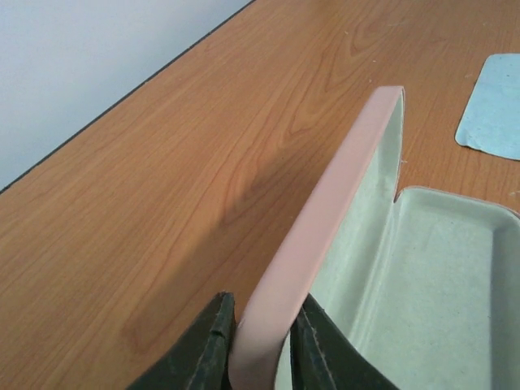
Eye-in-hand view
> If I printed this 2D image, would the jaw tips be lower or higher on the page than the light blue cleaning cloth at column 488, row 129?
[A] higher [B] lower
[B]
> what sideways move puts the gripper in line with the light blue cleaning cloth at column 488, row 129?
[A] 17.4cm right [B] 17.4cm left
[A]
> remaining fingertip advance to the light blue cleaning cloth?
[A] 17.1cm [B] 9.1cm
[A]
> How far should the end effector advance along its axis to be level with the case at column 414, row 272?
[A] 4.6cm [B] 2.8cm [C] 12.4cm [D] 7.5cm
[D]
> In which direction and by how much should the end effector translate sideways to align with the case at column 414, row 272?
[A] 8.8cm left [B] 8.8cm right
[B]
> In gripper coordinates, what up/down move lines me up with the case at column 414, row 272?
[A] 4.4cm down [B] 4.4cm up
[A]
